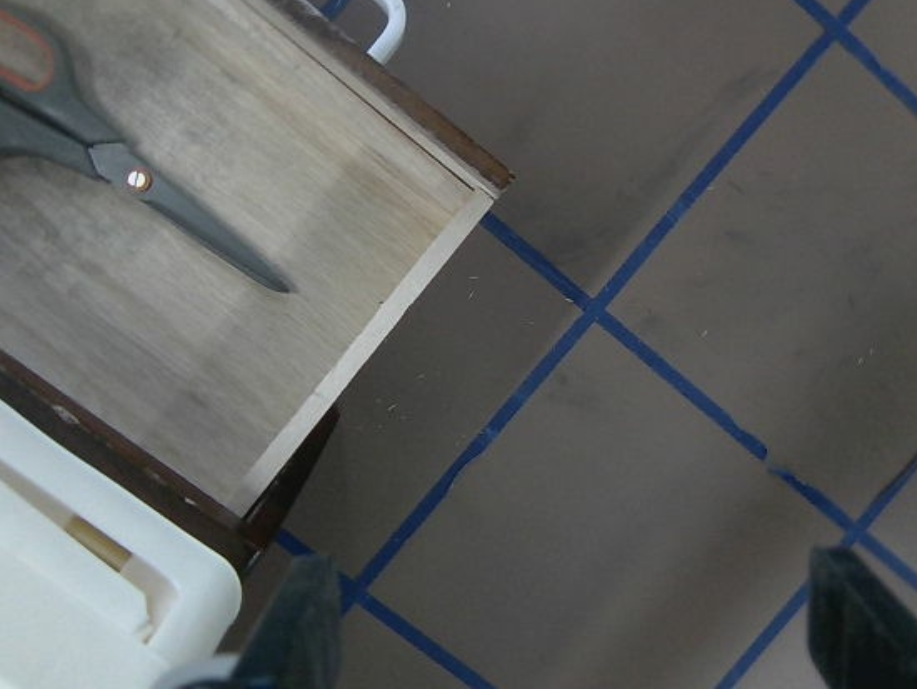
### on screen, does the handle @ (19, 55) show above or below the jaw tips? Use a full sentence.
The handle @ (19, 55) appears above the jaw tips in the picture.

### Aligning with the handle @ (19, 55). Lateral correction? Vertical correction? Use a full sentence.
Relative to where the gripper currently aims, the handle @ (19, 55) lies 23 cm left and 14 cm up.

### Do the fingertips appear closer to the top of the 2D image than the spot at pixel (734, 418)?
No.

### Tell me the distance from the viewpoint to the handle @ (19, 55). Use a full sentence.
Looking through the camera, the handle @ (19, 55) is about 34 cm away.

